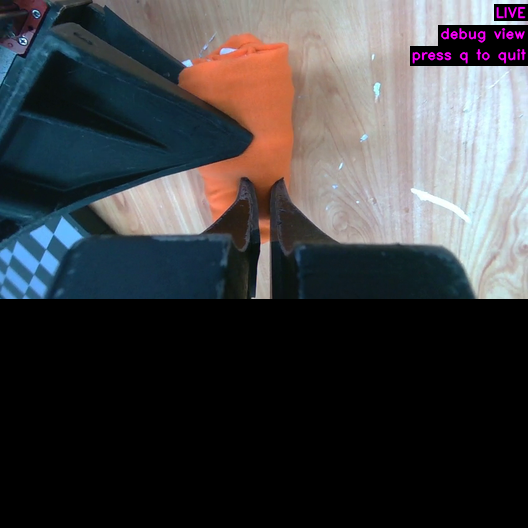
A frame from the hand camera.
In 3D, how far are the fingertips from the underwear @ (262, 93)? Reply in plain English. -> About 5.3 cm from the underwear @ (262, 93).
